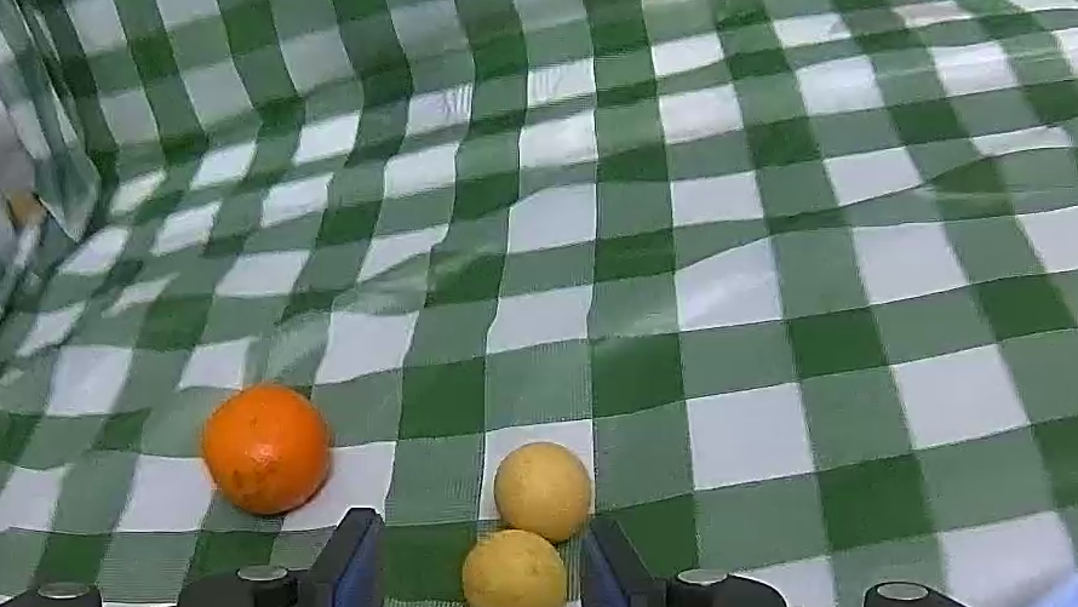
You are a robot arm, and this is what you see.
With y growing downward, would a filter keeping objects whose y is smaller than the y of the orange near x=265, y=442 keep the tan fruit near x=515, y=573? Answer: no
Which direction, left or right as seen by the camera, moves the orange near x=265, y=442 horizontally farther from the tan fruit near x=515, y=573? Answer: left
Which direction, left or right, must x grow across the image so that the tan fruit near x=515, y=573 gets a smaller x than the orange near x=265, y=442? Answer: left
